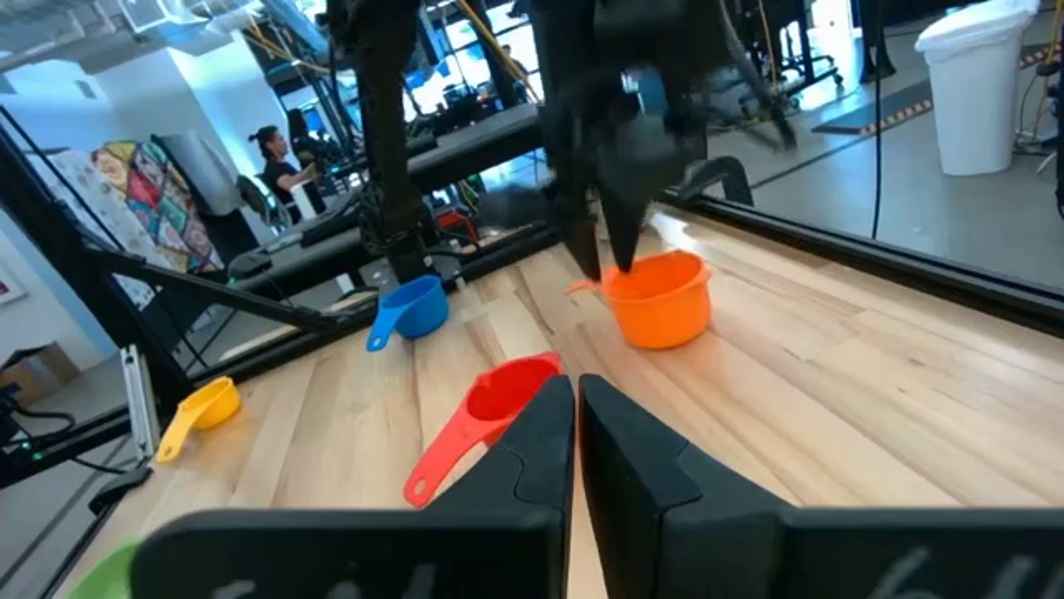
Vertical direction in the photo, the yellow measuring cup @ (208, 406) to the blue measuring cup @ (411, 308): up.
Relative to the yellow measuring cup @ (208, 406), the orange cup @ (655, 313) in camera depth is closer.
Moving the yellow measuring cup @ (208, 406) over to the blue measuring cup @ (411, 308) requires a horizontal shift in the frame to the right.
